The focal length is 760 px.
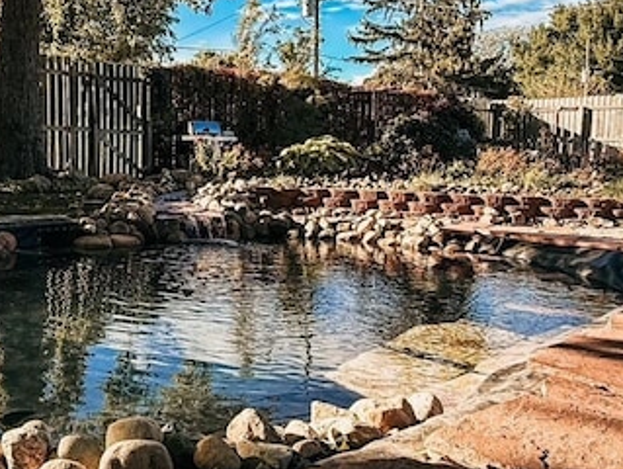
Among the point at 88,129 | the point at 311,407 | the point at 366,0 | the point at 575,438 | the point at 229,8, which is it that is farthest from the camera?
the point at 366,0

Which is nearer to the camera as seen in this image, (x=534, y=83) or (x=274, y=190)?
(x=274, y=190)

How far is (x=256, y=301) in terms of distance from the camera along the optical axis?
15.2 ft

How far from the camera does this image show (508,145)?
15282mm

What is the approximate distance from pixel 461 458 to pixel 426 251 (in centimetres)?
513

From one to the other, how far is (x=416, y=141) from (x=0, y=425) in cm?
1159

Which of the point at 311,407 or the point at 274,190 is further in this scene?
the point at 274,190

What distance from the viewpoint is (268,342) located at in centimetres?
369

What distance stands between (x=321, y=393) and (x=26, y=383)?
116cm

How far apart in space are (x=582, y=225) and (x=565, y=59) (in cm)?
2757

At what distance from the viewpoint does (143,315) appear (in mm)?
4151

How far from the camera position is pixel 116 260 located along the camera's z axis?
5881 millimetres

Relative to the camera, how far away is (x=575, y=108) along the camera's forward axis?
1666 cm

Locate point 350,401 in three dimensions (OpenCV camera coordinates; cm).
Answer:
(13, 62, 291)

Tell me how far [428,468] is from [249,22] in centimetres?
2496

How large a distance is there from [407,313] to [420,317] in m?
0.10

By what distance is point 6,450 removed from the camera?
1.71m

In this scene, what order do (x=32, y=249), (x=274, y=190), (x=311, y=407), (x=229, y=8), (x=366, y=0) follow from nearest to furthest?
(x=311, y=407)
(x=32, y=249)
(x=274, y=190)
(x=229, y=8)
(x=366, y=0)

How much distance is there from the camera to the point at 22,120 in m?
8.67

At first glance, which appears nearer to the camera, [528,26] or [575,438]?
[575,438]

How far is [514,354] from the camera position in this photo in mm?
3142

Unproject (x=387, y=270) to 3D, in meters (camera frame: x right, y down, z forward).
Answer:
(0.55, 0.27, 5.91)

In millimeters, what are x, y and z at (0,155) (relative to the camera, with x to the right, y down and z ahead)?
(-3690, -938, 8604)
